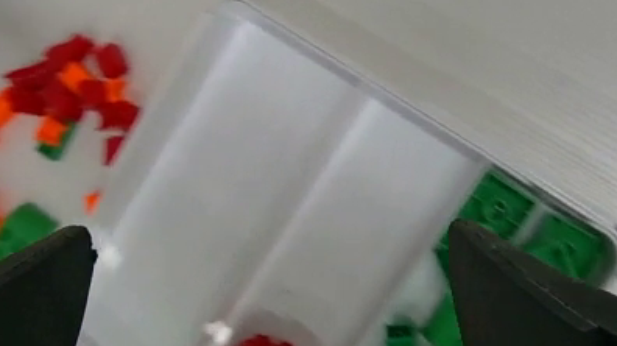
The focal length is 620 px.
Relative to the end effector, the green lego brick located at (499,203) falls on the right.
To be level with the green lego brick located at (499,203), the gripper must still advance 10.9 cm.
